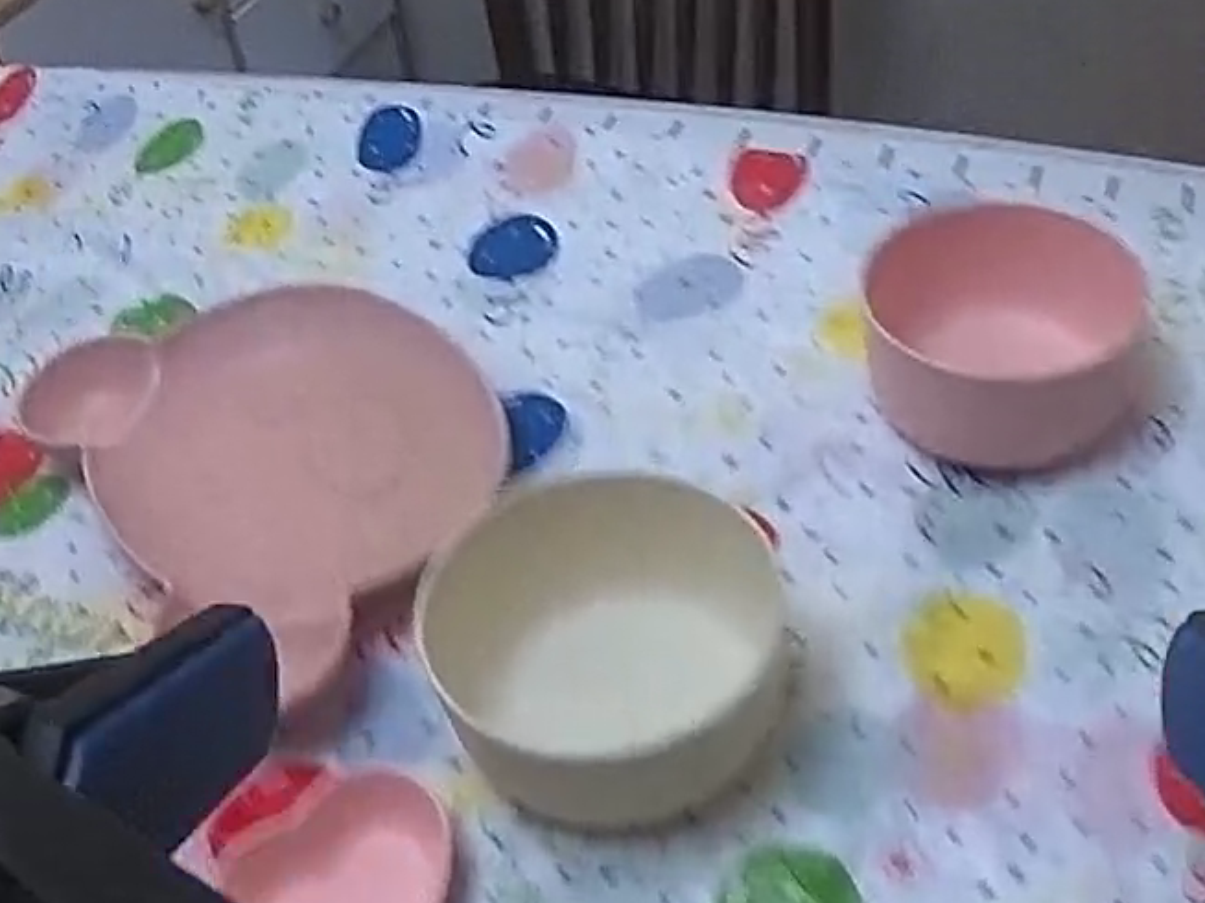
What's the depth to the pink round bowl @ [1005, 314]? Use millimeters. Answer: The camera is 554 millimeters from the pink round bowl @ [1005, 314].
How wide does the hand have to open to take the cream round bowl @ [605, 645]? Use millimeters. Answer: 110 millimeters wide.
